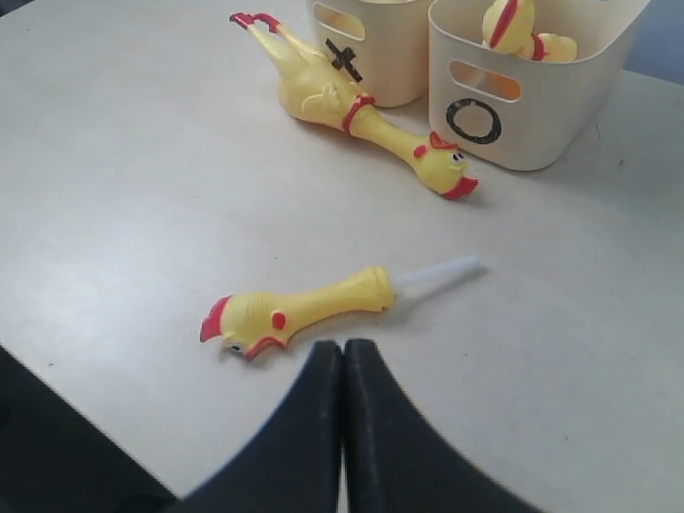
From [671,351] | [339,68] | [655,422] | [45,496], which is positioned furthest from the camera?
[45,496]

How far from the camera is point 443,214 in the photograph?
568 millimetres

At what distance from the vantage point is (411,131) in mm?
655

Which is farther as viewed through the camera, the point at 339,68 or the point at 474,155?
the point at 339,68

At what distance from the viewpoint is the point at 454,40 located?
517mm

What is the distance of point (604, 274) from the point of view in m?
0.511

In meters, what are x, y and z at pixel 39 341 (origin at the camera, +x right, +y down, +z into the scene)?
(-0.272, 0.077, 0.504)

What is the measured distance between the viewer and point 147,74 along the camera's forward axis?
0.761 meters

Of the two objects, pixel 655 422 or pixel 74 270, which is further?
pixel 74 270

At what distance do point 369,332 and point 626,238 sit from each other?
0.270m

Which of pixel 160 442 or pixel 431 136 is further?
pixel 431 136

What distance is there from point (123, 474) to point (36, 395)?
0.128 m

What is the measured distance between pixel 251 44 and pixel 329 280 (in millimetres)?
446

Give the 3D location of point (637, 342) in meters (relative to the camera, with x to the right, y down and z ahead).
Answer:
(0.247, 0.072, 0.466)

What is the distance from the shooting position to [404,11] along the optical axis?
1.863 feet

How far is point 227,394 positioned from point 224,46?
0.545 m

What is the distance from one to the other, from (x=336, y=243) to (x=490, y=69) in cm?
22.1

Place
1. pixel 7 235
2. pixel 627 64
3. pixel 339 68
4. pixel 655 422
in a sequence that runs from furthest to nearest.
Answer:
pixel 627 64
pixel 339 68
pixel 7 235
pixel 655 422

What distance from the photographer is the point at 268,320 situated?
47.0 centimetres

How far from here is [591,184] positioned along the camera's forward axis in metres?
0.583

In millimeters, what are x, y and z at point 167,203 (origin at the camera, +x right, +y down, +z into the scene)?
(-191, -58, 602)

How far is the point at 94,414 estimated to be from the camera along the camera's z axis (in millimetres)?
458

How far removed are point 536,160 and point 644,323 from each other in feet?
0.650
